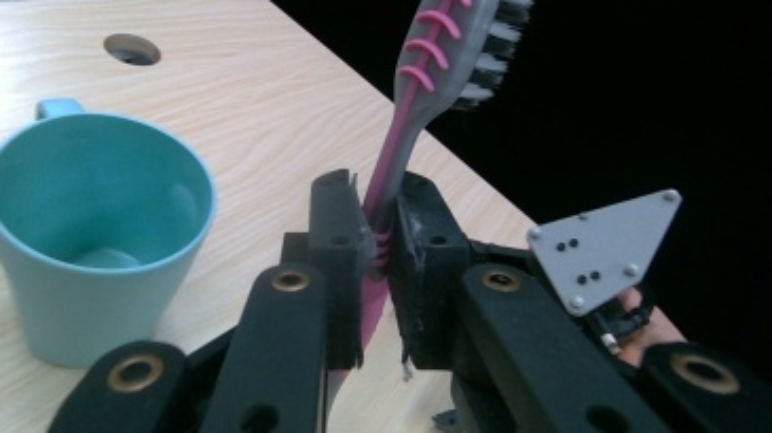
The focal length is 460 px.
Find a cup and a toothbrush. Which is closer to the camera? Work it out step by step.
Cup: pixel (100, 191), depth ≈ 23.7 cm
Toothbrush: pixel (462, 41), depth ≈ 8.1 cm
Compare the depths: 8.1 < 23.7
Closer: toothbrush
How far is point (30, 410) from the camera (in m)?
0.205
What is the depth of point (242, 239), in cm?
32.3
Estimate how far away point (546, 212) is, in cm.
104.7
